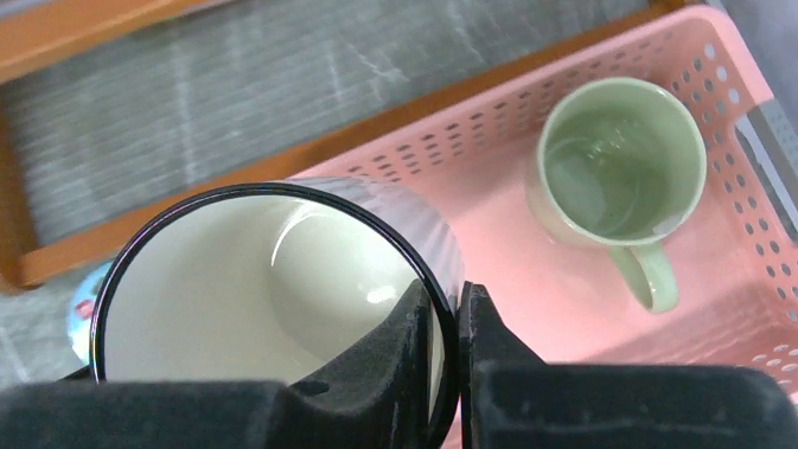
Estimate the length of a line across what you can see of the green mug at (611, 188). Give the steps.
Real span: about 8.6 cm
Endpoints: (530, 170), (695, 207)
Apparent span = sqrt((695 - 530)^2 + (207 - 170)^2) = 169 px
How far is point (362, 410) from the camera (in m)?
0.06
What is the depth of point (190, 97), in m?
0.37
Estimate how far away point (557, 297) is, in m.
0.34
